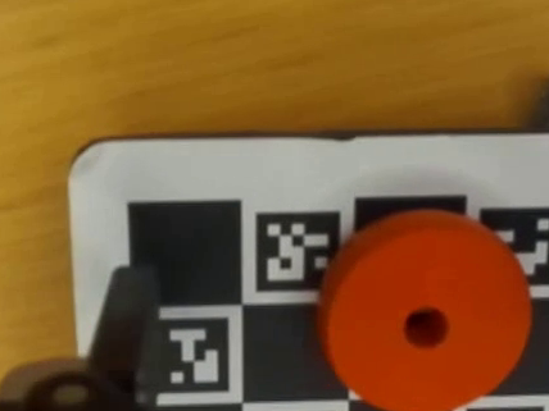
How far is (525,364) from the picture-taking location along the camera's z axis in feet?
0.59

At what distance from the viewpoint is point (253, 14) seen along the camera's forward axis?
6.99 inches

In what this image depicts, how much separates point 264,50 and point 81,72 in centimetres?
3.5

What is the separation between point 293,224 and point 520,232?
0.04 m

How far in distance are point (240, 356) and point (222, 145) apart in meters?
0.04

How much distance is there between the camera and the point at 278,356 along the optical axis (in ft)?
0.57

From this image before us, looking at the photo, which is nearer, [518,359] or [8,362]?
[518,359]

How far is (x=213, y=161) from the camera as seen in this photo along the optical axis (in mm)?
163

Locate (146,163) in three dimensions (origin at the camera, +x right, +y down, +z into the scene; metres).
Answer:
(-0.022, -0.007, 0.162)

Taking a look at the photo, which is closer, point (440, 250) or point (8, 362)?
point (440, 250)

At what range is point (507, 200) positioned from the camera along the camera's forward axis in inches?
6.66

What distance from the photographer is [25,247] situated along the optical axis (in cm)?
18.5

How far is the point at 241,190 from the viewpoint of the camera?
16.5cm

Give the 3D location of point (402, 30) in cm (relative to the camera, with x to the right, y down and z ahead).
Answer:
(2.4, -3.4, 18.0)

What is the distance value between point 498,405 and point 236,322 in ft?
0.17

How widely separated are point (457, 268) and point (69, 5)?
0.09 m

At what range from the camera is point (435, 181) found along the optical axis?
0.549 feet

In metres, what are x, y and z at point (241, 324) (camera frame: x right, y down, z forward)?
(-0.006, 0.022, 0.173)

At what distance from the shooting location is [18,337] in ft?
0.62
